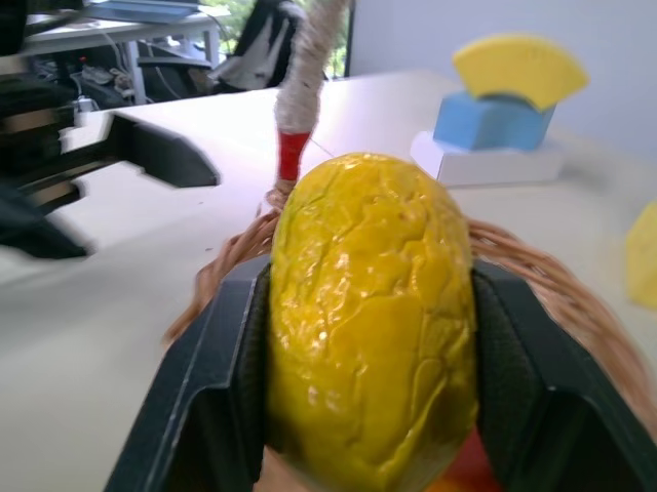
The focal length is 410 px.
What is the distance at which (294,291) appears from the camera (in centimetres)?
7.3

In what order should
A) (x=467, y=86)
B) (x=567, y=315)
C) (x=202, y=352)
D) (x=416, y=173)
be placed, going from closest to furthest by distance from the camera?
(x=202, y=352) < (x=416, y=173) < (x=567, y=315) < (x=467, y=86)

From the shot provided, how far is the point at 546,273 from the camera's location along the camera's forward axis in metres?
0.23

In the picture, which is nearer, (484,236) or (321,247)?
(321,247)

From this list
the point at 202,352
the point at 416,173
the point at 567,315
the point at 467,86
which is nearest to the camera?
the point at 202,352

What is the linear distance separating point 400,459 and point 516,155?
46.5 cm

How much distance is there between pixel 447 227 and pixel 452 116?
0.40 m

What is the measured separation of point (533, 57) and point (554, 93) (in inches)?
1.69

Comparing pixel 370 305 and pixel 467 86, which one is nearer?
pixel 370 305

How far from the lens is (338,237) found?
0.246ft

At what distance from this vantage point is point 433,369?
6.6 cm

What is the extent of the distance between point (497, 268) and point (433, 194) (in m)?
0.02

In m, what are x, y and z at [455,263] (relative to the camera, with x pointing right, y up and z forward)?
(0.025, -0.004, 0.077)

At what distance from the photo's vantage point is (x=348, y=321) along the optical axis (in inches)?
2.58

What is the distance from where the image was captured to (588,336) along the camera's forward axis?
7.66 inches

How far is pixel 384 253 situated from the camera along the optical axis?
0.235 feet

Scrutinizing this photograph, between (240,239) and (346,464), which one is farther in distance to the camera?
(240,239)

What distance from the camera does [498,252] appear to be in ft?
0.79

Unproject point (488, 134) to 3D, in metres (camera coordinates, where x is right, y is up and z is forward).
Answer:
(0.179, 0.120, 0.439)

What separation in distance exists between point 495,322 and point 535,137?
1.487 feet

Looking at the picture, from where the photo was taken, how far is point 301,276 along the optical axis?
0.07 m

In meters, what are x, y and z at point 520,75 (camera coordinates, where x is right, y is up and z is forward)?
(0.201, 0.173, 0.409)

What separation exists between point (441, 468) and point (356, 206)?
0.05 metres
